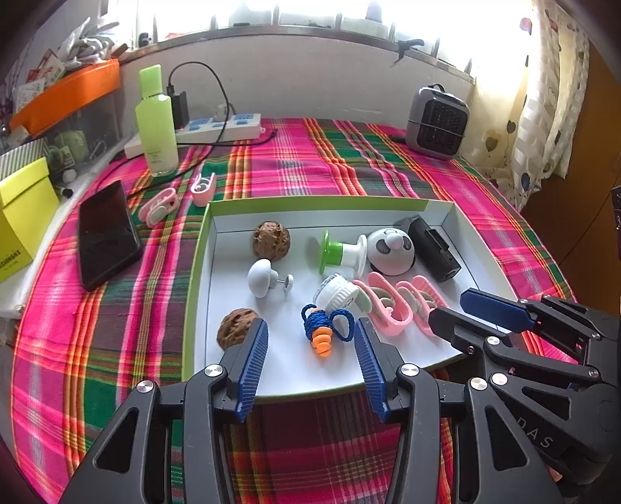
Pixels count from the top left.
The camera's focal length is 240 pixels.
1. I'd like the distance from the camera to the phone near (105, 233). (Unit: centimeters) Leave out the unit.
17.7
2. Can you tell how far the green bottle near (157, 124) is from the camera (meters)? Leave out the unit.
0.212
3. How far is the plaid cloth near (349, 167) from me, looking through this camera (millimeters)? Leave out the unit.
295
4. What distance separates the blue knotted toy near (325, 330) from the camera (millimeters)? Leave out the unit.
132
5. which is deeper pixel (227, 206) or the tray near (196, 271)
pixel (227, 206)
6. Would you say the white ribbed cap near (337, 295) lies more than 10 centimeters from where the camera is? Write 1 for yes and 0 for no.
1
